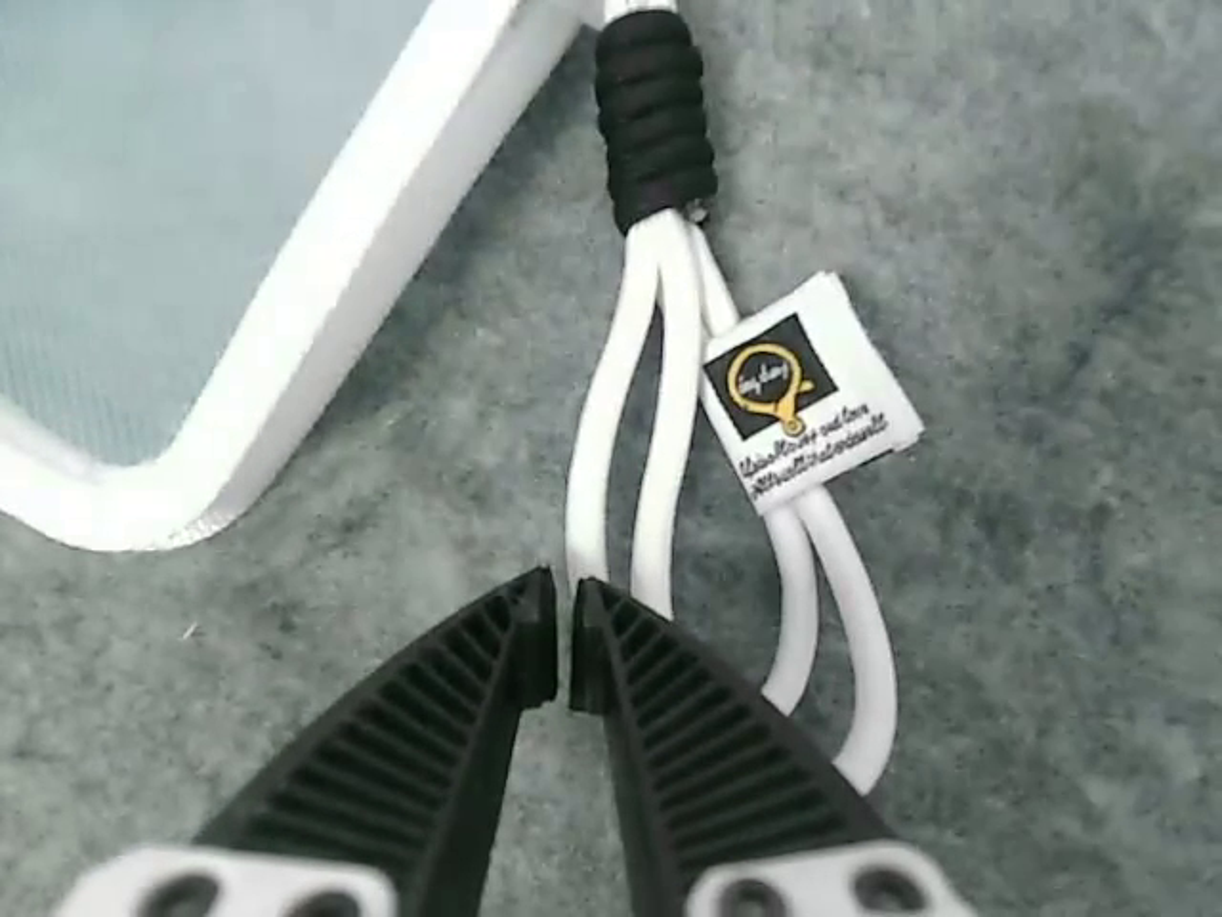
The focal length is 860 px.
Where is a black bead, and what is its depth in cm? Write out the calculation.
Location: (653, 121)
Edge pixels: (598, 125), (706, 111)
Size in pixels = sqrt((706 - 598)**2 + (125 - 111)**2) = 109 px
Real size ~ 2.0 cm
Distance = focal length * real size / size in pixels = 860 * 2.0 / 109 = 15.8 cm
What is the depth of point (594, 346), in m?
0.167
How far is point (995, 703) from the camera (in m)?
0.160
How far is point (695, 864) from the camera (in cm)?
8.3
